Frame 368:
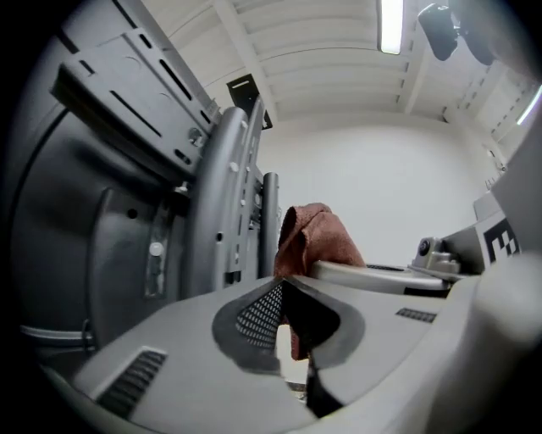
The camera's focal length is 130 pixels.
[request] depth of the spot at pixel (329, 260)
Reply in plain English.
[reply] The depth of the spot at pixel (329, 260) is 9.7 centimeters.
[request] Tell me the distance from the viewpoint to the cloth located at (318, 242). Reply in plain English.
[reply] The range from the camera to the cloth located at (318, 242) is 9.7 centimeters.
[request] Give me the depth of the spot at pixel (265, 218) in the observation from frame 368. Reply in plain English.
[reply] From the lens, the spot at pixel (265, 218) in the observation from frame 368 is about 30.6 centimeters away.
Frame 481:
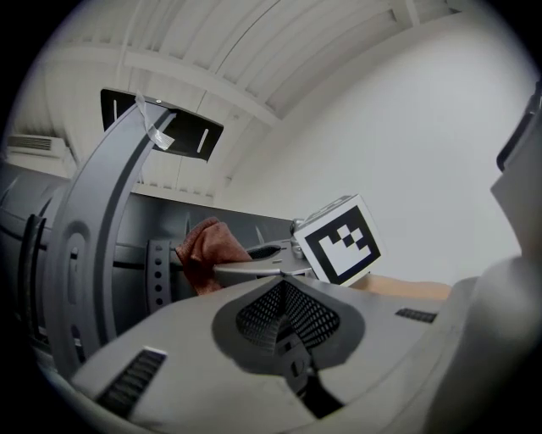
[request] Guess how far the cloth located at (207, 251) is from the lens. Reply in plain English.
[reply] The camera is separated from the cloth located at (207, 251) by 13.6 centimeters.
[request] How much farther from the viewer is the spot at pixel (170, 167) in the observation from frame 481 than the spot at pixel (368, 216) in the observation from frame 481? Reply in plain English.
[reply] How much farther the spot at pixel (170, 167) in the observation from frame 481 is than the spot at pixel (368, 216) in the observation from frame 481 from the camera: 123.4 centimeters.
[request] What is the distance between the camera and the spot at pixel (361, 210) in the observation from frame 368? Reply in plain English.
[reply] The scene depth at the spot at pixel (361, 210) in the observation from frame 368 is 73.7 centimeters.
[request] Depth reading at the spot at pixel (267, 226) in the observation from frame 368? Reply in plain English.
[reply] The spot at pixel (267, 226) in the observation from frame 368 is at a depth of 29.9 centimeters.
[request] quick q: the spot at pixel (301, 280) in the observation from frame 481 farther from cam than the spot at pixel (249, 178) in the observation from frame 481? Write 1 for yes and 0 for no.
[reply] 0
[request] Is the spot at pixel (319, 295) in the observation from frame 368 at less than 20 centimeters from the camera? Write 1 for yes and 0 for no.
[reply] 1
